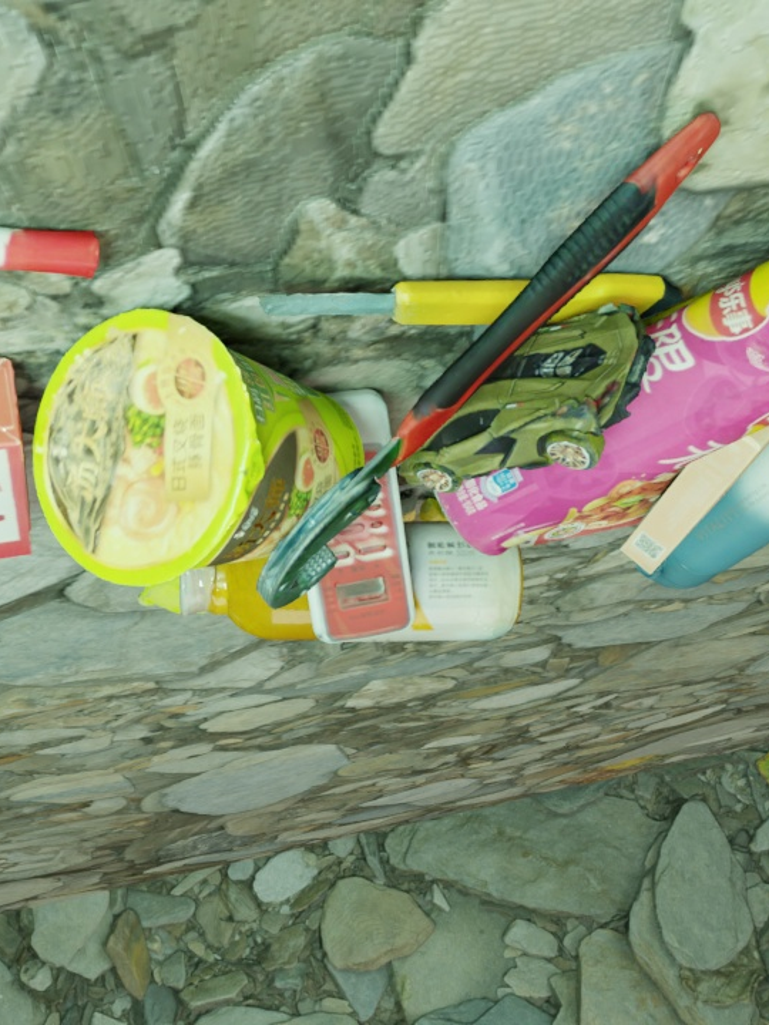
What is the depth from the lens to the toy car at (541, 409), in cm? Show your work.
Edges: (438, 491), (626, 304)
Physical span across the view ≈ 12.1 cm
Span in pixels = √((626 - 438)² + (491 - 304)²) = 265 px
Focal length ≈ 1310 px
Distance = focal length · physical span / span in pixels = 1310 · 12.1 / 265 = 59.8 cm
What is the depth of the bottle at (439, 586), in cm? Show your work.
Edges: (175, 584), (522, 581)
Physical span across the view ≈ 19.5 cm
Span in pixels = √((522 - 175)² + (584 - 581)²) = 347 px
Distance = focal length · physical span / span in pixels = 1310 · 19.5 / 347 = 73.6 cm
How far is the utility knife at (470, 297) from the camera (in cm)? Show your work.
Edges: (265, 311), (681, 292)
Physical span across the view ≈ 18.1 cm
Span in pixels = √((681 - 265)² + (311 - 292)²) = 416 px
Distance = focal length · physical span / span in pixels = 1310 · 18.1 / 416 = 57.0 cm
